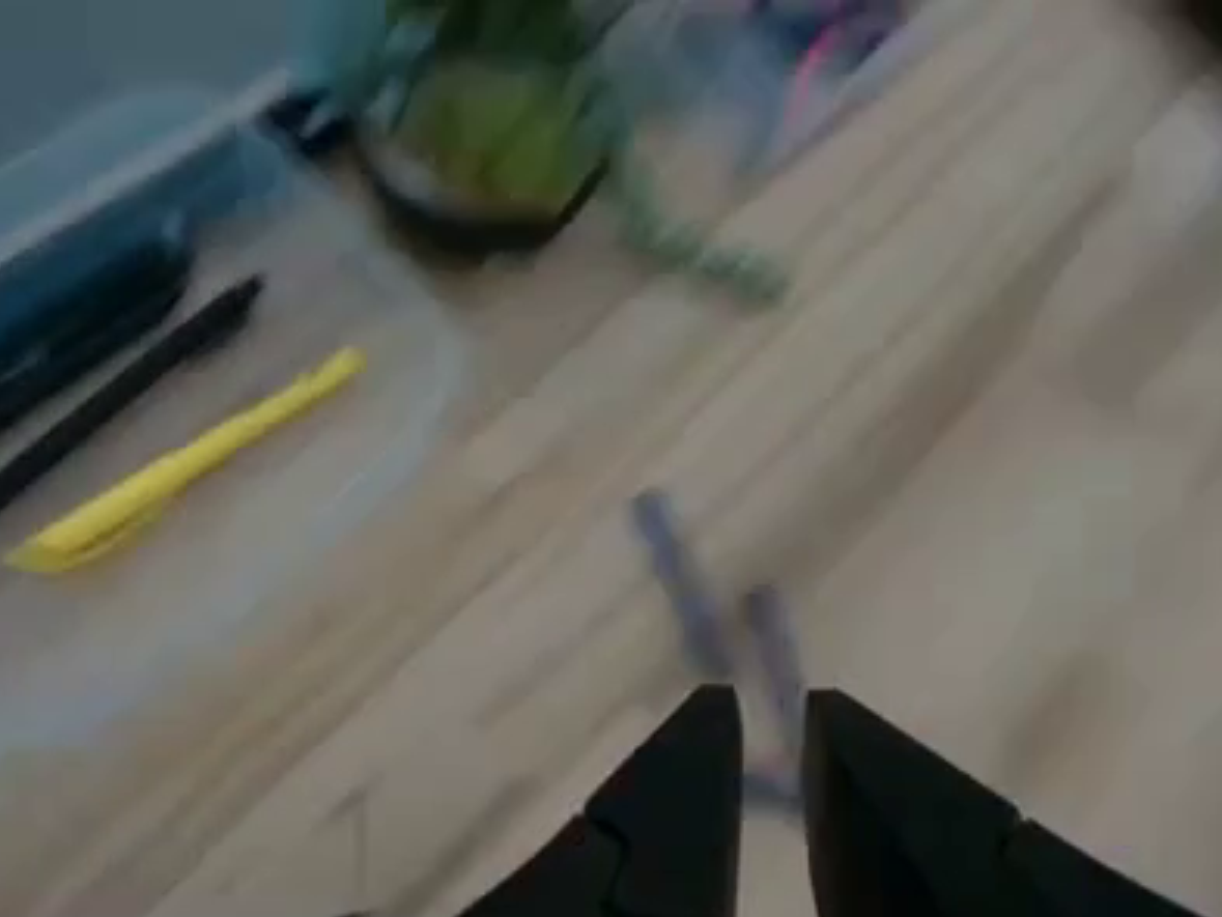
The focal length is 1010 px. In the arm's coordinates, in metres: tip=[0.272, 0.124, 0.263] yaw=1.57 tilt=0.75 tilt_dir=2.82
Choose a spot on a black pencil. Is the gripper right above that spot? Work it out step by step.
Black pencil: at (203, 331)
Where the gripper would land: (510, 883)
Offset right in the picture: about -0.127 m
Offset up in the picture: about 0.195 m
Picture right, in the arm's axes = (cos(yaw), sin(yaw)) = (cos(1.57), sin(1.57)) = (0.001, 1.000)
Picture up, in the arm's axes = (-sin(yaw), cos(yaw)) = (-1.000, 0.001)
Move = offset right * picture right + offset up * picture up = -0.127 * (0.001, 1.000) + 0.195 * (-1.000, 0.001) = (-0.195, -0.127) m
Target = tip + move = (0.272, 0.124) + (-0.195, -0.127) = (0.077, -0.003) m
Length of the move = sqrt((-0.195)^2 + (-0.127)^2) = 0.233 m
Lined up (within 0.02 m)? 0.233 >= 0.02, so no
